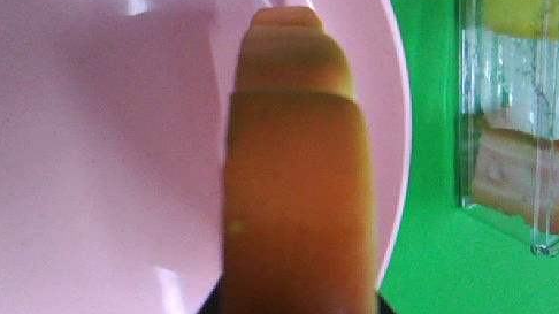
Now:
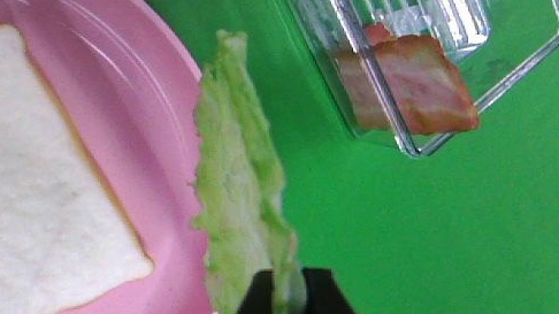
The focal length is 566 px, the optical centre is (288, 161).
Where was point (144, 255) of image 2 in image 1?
hidden
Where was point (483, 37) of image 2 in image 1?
out of view
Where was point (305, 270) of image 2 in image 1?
on the gripper
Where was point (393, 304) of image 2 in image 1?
out of view
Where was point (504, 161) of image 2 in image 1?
[545, 261]
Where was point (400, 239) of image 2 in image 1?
out of view
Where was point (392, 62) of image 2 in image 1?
out of view
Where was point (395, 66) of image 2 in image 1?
out of view
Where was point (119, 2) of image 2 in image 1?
[370, 20]
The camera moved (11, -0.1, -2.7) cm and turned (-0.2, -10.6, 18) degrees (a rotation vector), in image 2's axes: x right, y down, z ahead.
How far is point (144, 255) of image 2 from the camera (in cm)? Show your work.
Same point in image 1: hidden, so can't triangulate
Depth by eye ≈ 23.0 cm
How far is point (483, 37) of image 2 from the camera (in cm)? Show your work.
Same point in image 1: out of view, so can't triangulate
Depth by eye ≈ 34.9 cm
